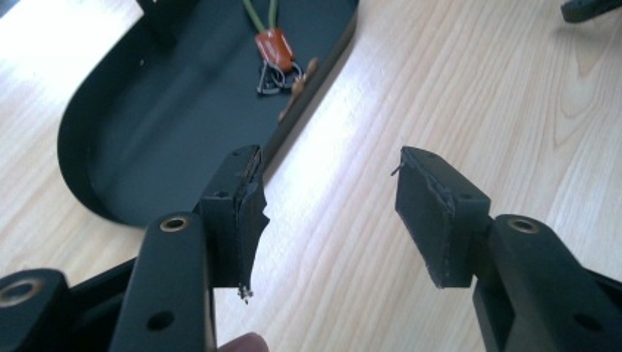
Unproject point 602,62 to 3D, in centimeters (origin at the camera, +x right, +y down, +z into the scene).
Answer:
(23.8, -9.3, 25.9)

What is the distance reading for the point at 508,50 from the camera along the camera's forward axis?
0.267 m

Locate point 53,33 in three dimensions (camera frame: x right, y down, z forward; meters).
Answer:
(-0.243, -0.135, 0.298)

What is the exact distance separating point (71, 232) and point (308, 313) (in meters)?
0.188

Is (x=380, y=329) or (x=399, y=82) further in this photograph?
(x=399, y=82)

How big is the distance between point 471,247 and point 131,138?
265mm

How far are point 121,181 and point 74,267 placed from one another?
0.070 metres

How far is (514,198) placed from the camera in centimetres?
22.9

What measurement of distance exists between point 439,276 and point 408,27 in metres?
0.256

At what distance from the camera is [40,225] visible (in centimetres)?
24.1

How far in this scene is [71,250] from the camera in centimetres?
23.5

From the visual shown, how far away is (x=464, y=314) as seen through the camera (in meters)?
0.208

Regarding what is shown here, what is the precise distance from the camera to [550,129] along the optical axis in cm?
24.3

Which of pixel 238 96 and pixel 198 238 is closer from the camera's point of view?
pixel 198 238

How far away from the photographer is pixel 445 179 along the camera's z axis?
0.086 meters

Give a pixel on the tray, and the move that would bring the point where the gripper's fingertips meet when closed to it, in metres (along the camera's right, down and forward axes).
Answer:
[132, 138], offset (-0.151, -0.026, 0.152)

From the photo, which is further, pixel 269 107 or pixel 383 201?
pixel 269 107

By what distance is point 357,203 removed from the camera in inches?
9.21
